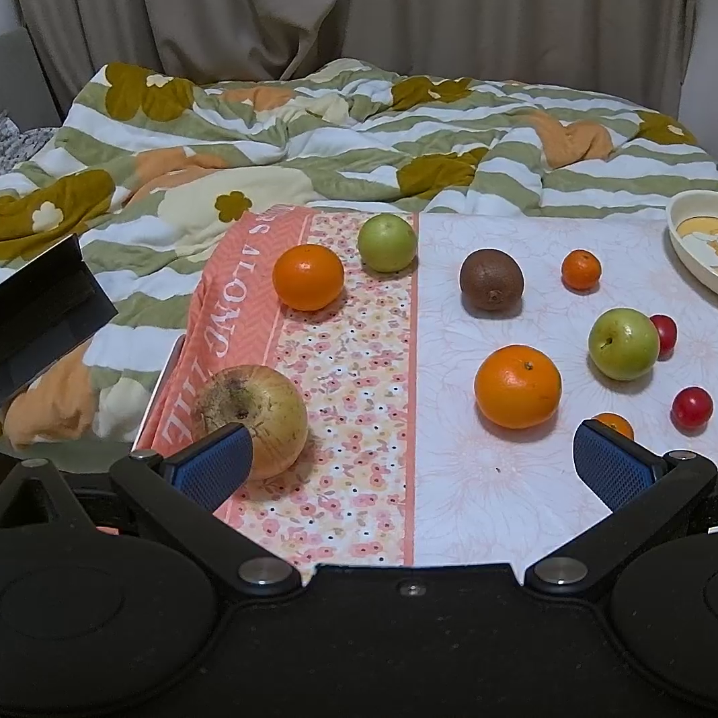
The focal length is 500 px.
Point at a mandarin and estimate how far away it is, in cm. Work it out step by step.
Position in the image: (515, 385)
Opposite edges: (474, 387), (561, 387)
Apparent size = 561 - 474 = 87 px
True size: about 5.7 cm
Depth = focal length * true size / apparent size = 500 * 5.7 / 87 = 32.8 cm
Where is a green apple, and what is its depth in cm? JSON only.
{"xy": [624, 340], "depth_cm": 33.8}
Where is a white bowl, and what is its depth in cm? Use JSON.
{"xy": [695, 203], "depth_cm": 51.6}
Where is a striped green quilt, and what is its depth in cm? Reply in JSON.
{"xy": [153, 164], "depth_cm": 90.7}
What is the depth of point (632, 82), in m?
1.479
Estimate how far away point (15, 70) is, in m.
1.050
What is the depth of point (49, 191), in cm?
82.3
